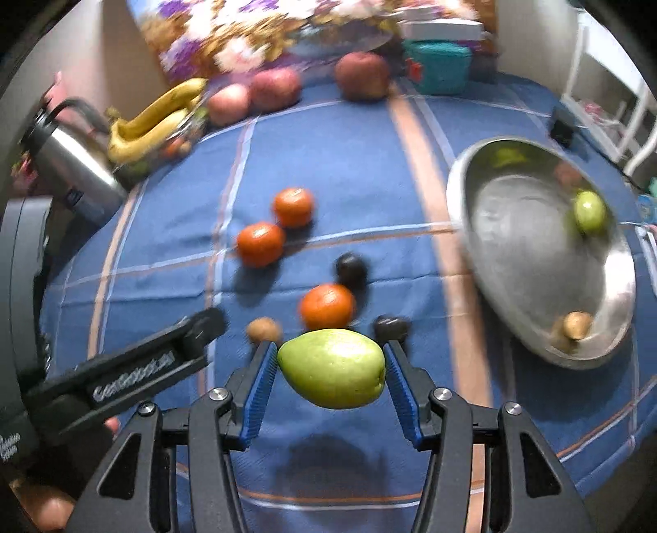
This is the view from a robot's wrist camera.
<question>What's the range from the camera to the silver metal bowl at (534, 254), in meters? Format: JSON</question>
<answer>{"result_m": 0.172}</answer>
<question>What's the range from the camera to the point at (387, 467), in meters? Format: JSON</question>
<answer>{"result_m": 0.139}</answer>
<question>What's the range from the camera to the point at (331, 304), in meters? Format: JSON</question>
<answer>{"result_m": 0.163}</answer>
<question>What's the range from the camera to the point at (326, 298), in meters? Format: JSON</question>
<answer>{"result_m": 0.165}</answer>
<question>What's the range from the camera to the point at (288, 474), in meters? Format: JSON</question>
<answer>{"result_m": 0.147}</answer>
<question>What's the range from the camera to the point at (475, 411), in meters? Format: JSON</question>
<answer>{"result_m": 0.069}</answer>
